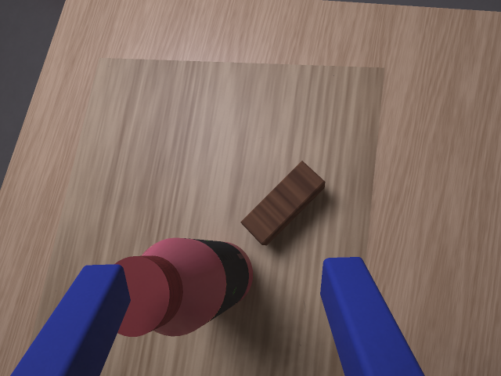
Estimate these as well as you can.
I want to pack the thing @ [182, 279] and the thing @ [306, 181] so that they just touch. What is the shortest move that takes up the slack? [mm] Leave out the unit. 15
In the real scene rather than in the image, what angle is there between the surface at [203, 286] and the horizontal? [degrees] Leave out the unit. 67
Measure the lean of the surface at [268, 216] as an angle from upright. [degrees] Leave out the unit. 90
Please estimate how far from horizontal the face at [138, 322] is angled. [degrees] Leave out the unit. 0
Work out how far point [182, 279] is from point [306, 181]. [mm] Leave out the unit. 112
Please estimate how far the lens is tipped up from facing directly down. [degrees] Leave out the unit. 16
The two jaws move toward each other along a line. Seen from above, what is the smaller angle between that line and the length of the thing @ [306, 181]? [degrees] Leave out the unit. 42
